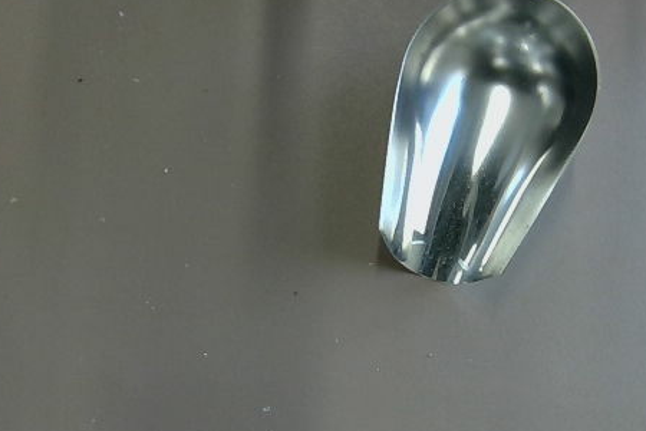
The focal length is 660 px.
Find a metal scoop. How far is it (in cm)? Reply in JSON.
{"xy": [498, 85], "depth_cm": 33.5}
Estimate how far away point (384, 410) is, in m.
0.349
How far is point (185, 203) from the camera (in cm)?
35.9
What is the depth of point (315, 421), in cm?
34.8
